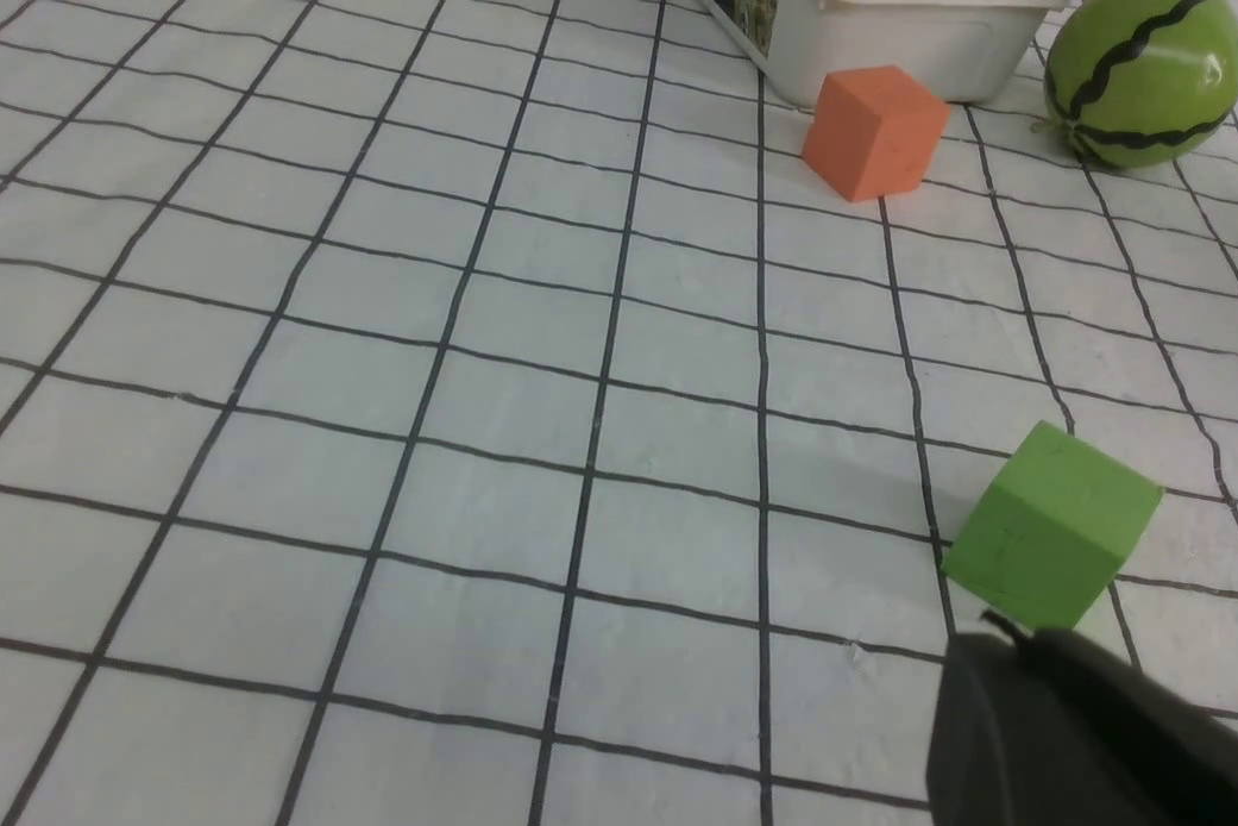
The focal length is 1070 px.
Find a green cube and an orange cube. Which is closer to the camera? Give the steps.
Green cube: pixel (1053, 525), depth: about 25.3 cm
Orange cube: pixel (874, 132), depth: about 38.0 cm
Comparison: 25.3 < 38.0
Closer: green cube
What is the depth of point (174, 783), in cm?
20.6
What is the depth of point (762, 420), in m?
0.308
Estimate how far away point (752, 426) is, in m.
0.306
